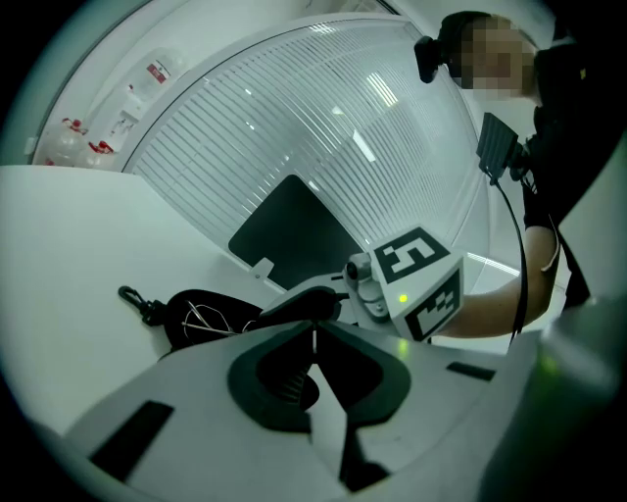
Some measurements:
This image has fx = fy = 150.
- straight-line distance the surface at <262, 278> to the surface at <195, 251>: 6.4 inches.
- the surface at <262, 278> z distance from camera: 13.5 inches.
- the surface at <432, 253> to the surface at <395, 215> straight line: 19.4 inches.
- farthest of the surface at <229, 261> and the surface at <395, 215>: The surface at <395, 215>.
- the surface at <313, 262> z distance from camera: 15.2 inches.
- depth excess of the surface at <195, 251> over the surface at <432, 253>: 5.5 inches.
